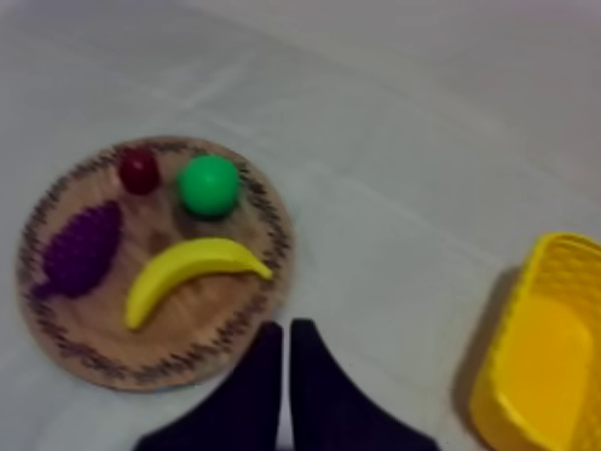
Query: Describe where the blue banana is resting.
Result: The banana is yellow, not blue, and it rests on a round brown board.
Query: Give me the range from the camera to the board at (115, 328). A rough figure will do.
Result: Depth: 42 centimetres.
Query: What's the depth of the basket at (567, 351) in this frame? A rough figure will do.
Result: Looks like 43 centimetres.
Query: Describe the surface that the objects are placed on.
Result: The objects are on a pale, whitish-grey surface.
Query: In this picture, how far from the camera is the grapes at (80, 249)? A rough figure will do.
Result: 43 centimetres.
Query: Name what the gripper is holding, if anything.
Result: Nothing
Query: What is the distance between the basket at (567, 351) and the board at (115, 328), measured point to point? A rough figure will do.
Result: I'd say 46 centimetres.
